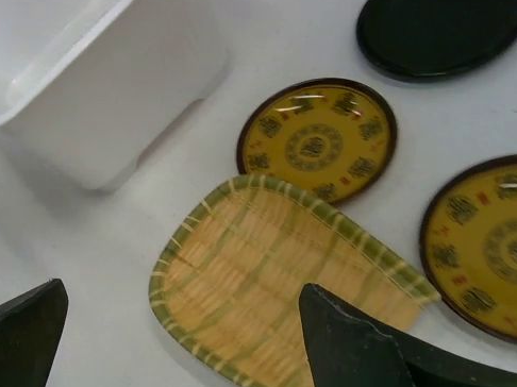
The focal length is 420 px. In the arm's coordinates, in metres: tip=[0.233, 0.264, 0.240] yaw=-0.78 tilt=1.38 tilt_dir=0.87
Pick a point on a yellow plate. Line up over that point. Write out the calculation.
Yellow plate: pixel (322, 136)
Going straight down, the gripper lands at: (290, 380)
Gap right in the image ~ 0.052 m
Gap up in the image ~ 0.232 m
Image right, in the arm's axes = (cos(yaw), sin(yaw)) = (cos(-0.78), sin(-0.78)) = (0.711, -0.703)
Image up, in the arm's axes = (-sin(yaw), cos(yaw)) = (0.703, 0.711)
Move = gap right * image right + gap up * image up = 0.052 * (0.711, -0.703) + 0.232 * (0.703, 0.711) = (0.200, 0.128) m
Target = tip + move = (0.233, 0.264) + (0.200, 0.128) = (0.433, 0.392) m
Distance to move = sqrt(0.200**2 + 0.128**2) = 0.237 m
Already lined up (within 0.02 m)? 0.237 >= 0.02, so no
